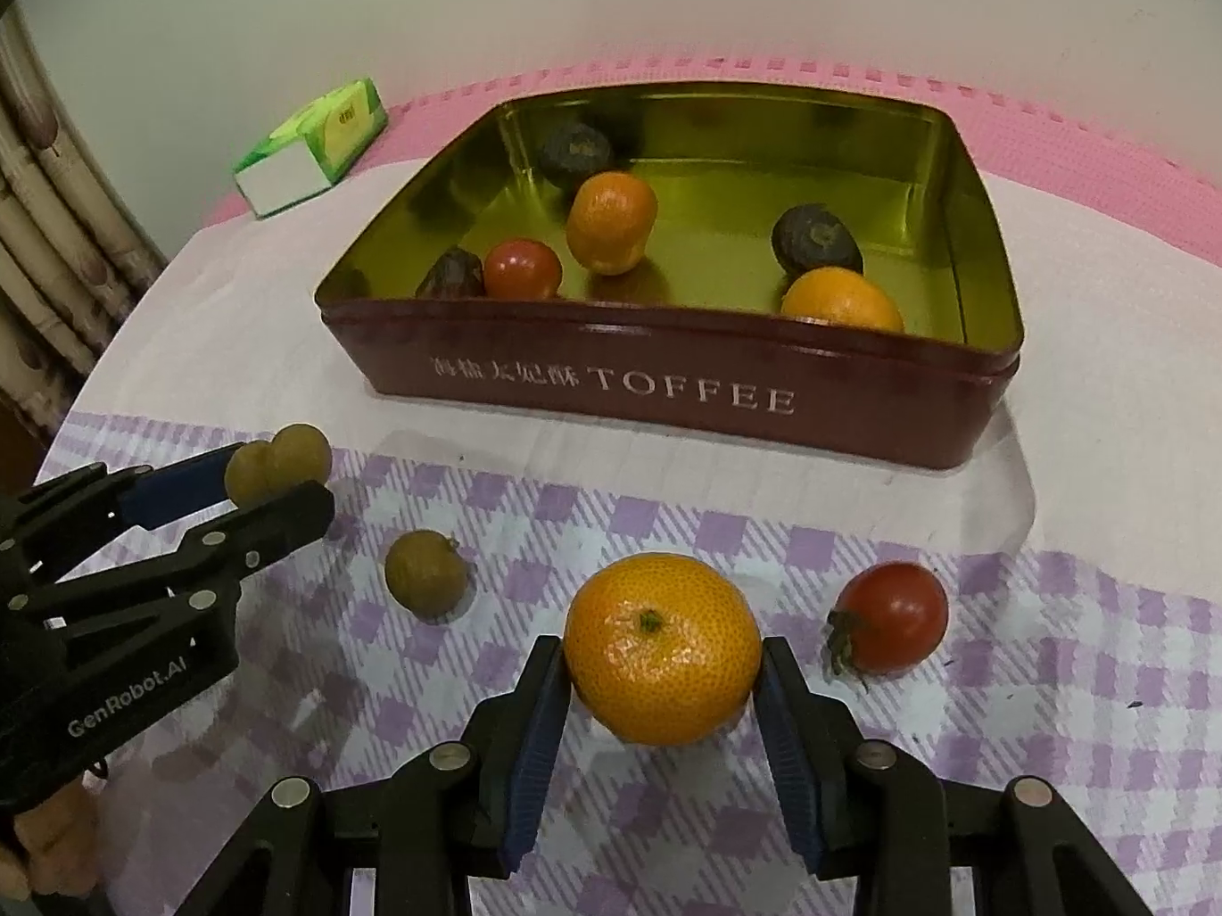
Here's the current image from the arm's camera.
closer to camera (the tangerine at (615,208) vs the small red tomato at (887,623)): the small red tomato
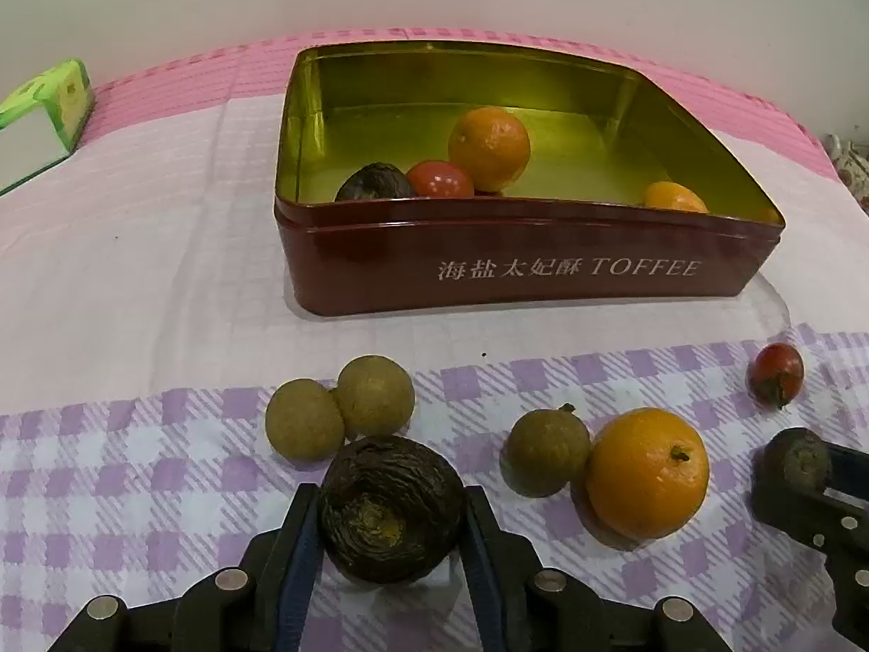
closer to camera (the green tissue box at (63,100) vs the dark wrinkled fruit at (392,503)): the dark wrinkled fruit
